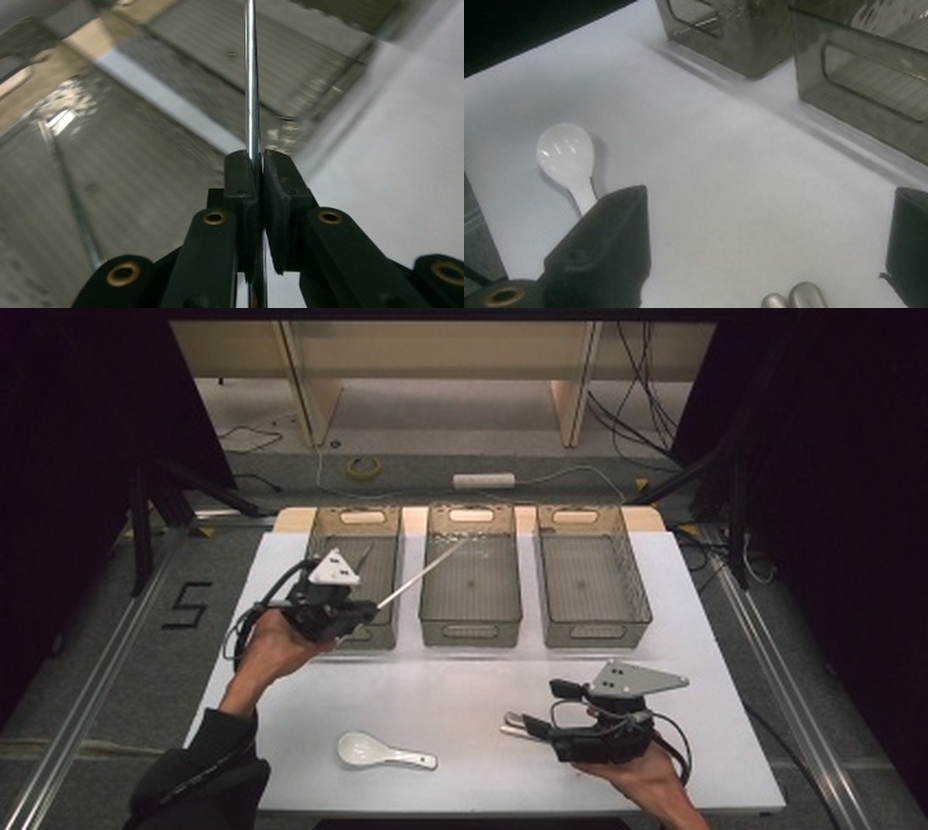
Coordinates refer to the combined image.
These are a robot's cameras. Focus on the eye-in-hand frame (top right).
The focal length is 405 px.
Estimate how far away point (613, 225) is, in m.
0.080
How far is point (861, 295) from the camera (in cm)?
20.7
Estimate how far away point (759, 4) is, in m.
0.316
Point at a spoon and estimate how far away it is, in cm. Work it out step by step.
Position in the image: (566, 153)
Opposite edges: (554, 181), (592, 147)
Apparent size = √((592 - 554)² + (181 - 147)²) = 51 px
Physical size ≈ 3.9 cm
Distance from the camera = focal length · physical size / apparent size = 405 · 3.9 / 51 = 31.0 cm
